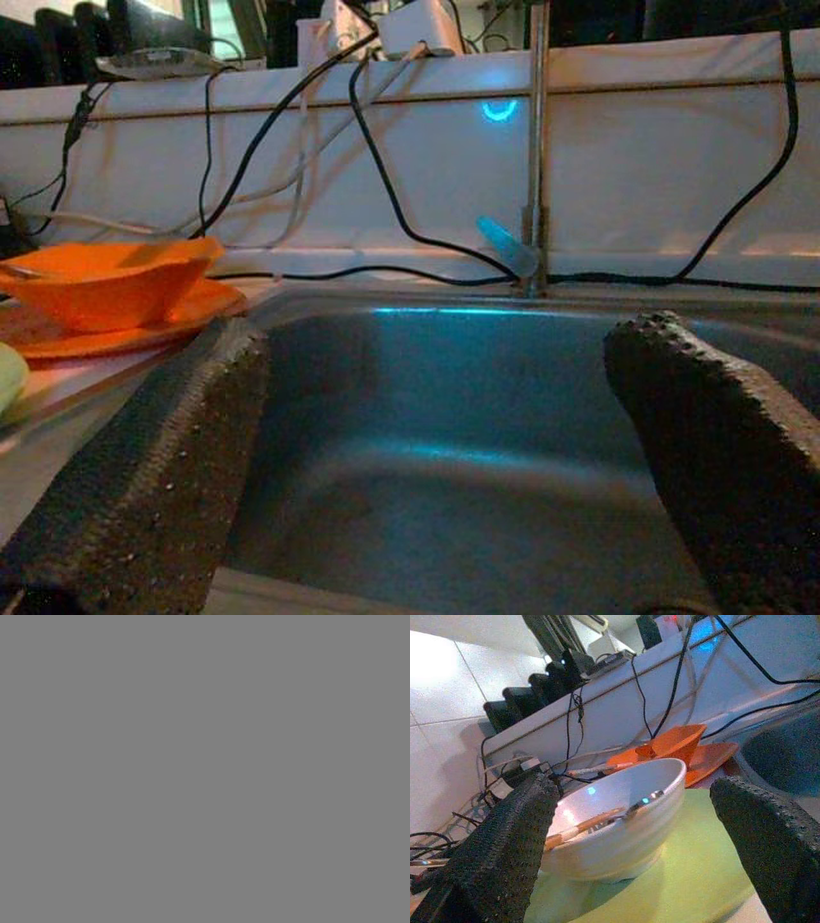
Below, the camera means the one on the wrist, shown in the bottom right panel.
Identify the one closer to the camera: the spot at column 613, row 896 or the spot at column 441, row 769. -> The spot at column 613, row 896
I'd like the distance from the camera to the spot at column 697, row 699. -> Roughly 58.0 cm
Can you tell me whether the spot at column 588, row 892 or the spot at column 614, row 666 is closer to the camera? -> The spot at column 588, row 892
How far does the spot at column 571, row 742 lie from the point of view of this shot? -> Roughly 69.3 cm
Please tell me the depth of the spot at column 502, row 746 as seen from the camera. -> Roughly 75.3 cm
